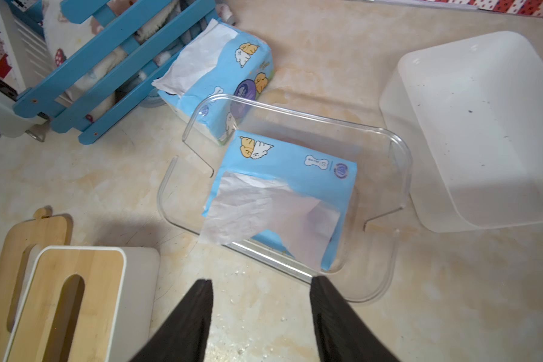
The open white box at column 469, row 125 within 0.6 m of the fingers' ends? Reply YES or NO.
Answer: YES
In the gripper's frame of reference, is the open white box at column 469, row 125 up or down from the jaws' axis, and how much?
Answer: 0.031 m up
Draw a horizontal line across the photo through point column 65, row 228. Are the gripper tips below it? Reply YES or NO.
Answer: YES
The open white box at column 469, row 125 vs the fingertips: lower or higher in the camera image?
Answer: higher
